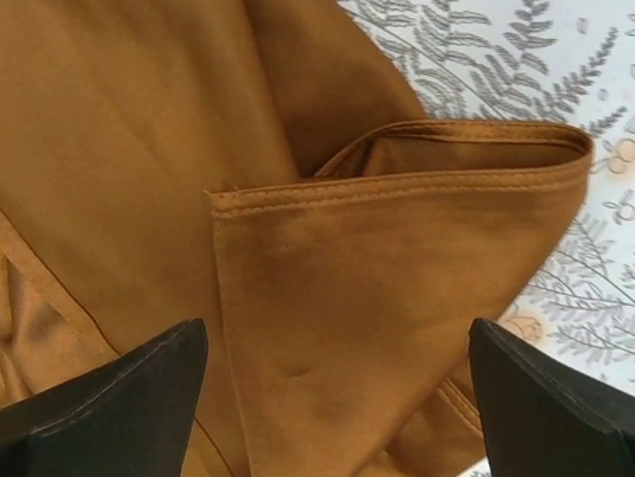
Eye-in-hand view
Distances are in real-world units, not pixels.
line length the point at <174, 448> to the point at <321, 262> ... 79 mm
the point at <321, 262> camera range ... 182 mm
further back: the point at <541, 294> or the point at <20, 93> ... the point at <541, 294>
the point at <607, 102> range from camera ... 199 mm
